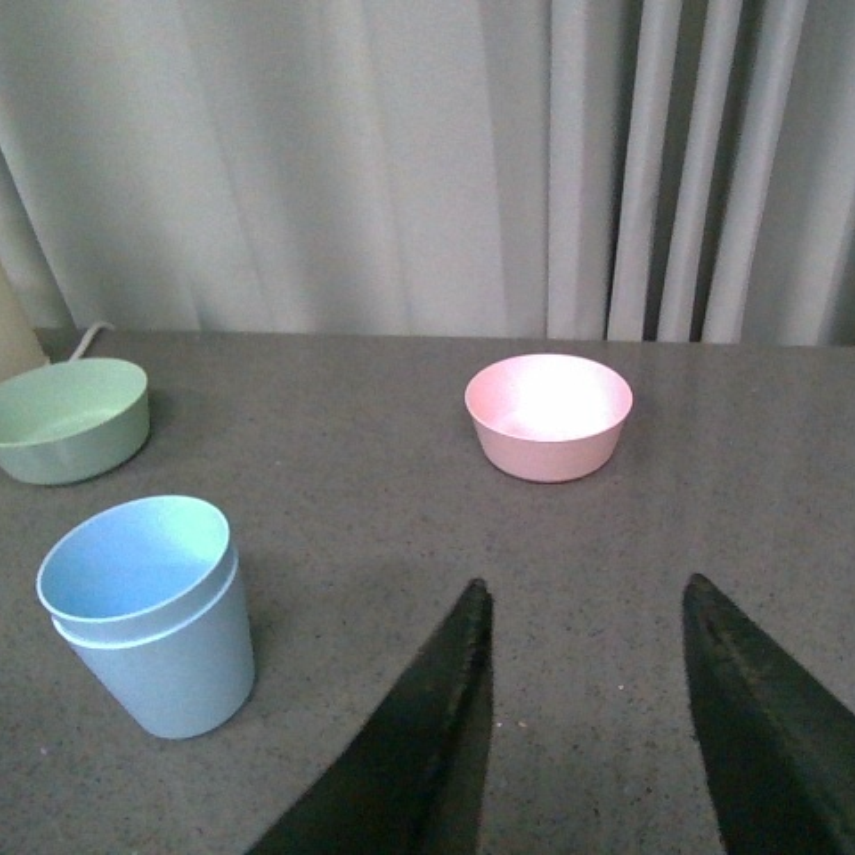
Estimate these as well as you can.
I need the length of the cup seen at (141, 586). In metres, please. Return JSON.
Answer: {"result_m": 0.111}
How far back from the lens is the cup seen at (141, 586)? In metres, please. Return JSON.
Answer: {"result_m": 0.341}
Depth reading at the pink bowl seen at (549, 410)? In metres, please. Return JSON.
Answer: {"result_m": 0.560}
